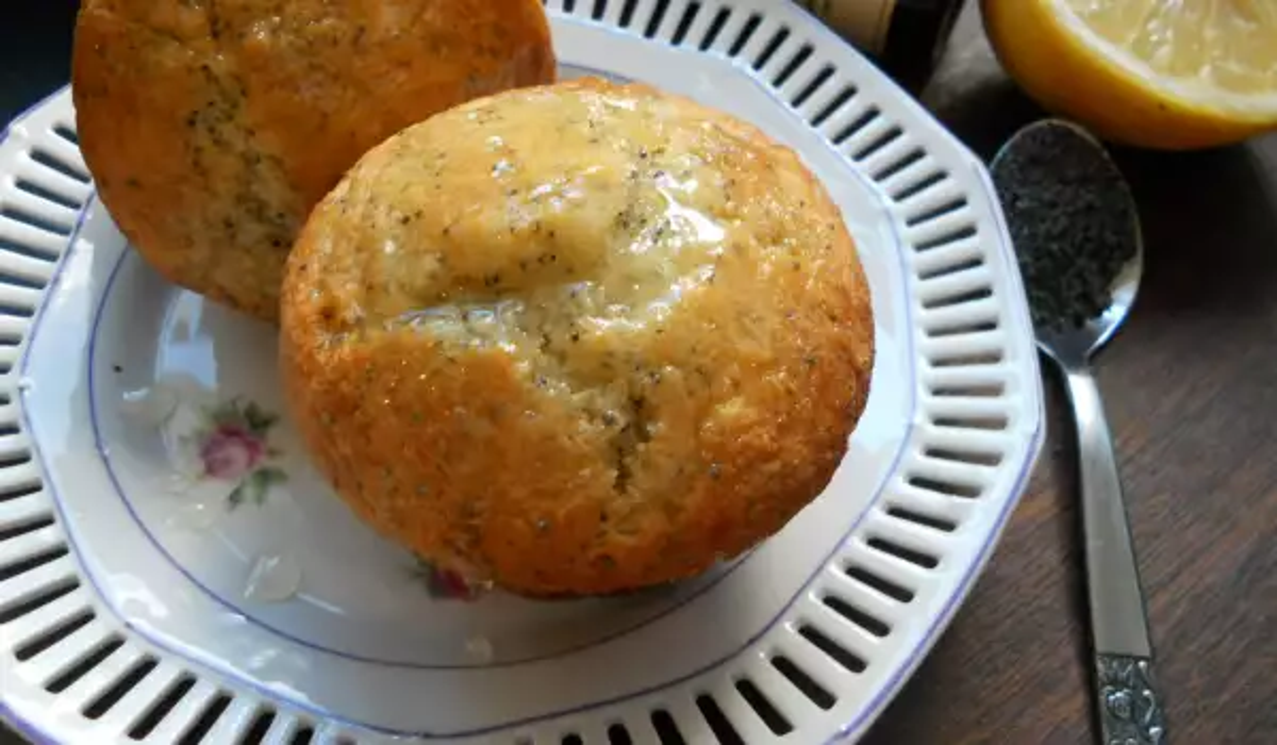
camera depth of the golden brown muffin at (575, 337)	220 mm
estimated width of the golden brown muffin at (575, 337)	73 mm
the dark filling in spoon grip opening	21 mm
